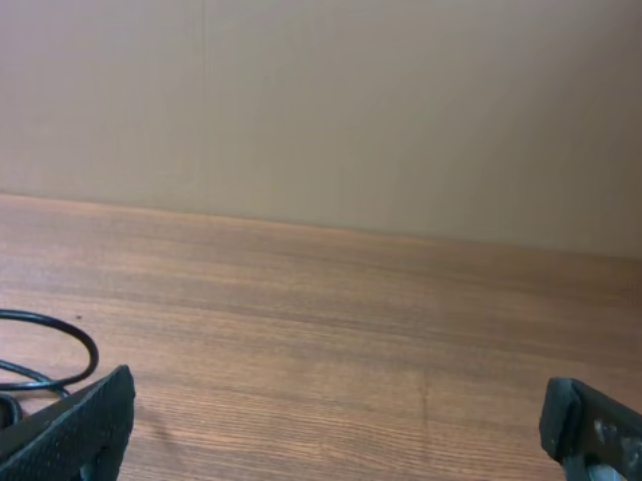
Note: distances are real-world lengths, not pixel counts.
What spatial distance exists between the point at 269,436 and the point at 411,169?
40.8cm

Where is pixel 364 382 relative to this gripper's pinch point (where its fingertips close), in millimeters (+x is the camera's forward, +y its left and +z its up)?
(262, -31, -83)

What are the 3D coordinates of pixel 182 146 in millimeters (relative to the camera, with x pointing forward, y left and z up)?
(617, 193, 132)

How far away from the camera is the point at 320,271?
52.0 cm

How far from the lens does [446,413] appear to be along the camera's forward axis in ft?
1.09

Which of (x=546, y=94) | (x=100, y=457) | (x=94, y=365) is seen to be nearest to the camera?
(x=100, y=457)

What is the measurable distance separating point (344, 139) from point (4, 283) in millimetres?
420

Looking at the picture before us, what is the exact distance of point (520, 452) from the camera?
301 mm

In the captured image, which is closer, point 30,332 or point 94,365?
point 94,365

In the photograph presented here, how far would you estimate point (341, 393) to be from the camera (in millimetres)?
345

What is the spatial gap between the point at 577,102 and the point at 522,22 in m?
0.12

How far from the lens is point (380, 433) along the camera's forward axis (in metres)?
0.31

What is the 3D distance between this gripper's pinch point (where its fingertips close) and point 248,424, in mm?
247

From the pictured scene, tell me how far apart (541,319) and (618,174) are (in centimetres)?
27.1

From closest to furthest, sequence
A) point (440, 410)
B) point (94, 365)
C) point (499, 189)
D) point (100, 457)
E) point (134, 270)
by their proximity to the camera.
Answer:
point (100, 457), point (440, 410), point (94, 365), point (134, 270), point (499, 189)

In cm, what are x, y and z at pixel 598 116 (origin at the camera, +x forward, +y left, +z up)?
(53.9, -36.0, 16.1)

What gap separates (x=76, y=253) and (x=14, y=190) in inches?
9.76

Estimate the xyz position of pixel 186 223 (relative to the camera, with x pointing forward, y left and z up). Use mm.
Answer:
(618, 187, 23)

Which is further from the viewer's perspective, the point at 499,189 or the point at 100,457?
the point at 499,189

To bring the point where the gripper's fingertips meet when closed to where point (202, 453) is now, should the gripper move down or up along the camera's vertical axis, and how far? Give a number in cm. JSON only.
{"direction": "down", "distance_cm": 10.6}

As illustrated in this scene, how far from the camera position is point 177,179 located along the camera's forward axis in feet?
2.10

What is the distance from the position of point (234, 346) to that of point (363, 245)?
25.9 cm

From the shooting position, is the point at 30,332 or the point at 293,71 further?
the point at 293,71

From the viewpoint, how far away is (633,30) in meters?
0.49

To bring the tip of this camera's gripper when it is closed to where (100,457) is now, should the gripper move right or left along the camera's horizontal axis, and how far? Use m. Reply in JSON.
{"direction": "left", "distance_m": 0.047}

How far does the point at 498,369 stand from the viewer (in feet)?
1.24

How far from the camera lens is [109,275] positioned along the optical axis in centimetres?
48.3
